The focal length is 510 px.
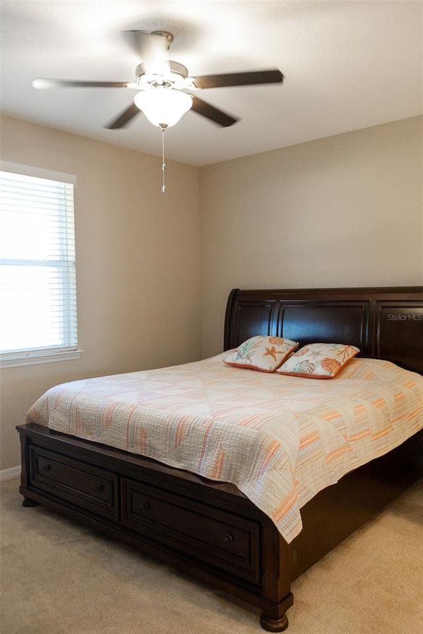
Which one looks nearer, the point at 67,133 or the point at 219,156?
the point at 67,133

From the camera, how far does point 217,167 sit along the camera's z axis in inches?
201

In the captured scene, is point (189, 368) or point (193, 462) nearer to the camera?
point (193, 462)

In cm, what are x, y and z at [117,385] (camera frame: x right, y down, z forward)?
(-59, 43, 321)

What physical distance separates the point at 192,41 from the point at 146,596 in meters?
2.68

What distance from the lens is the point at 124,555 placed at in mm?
2643

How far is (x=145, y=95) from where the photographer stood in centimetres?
249

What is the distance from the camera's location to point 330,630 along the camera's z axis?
6.67ft

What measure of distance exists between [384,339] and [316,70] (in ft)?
6.37

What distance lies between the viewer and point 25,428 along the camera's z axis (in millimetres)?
3227

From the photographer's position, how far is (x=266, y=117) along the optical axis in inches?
149

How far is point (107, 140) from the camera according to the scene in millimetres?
4324

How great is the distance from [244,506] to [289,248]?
2.90m

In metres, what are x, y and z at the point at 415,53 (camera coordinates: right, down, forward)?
(1.11, -1.44, 2.78)

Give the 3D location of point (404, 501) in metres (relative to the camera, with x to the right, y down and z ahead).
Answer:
(1.25, 1.19, 3.29)

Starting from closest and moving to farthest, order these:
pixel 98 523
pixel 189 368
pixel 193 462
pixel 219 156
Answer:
1. pixel 193 462
2. pixel 98 523
3. pixel 189 368
4. pixel 219 156

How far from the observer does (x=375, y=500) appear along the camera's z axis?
9.72 feet

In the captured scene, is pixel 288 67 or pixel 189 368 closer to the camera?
pixel 288 67

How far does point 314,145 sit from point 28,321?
9.10ft

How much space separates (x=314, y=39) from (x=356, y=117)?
52.1 inches

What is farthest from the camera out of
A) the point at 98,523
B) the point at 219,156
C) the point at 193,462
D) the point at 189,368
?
the point at 219,156

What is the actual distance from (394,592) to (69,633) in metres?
1.41

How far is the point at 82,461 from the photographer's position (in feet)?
9.51
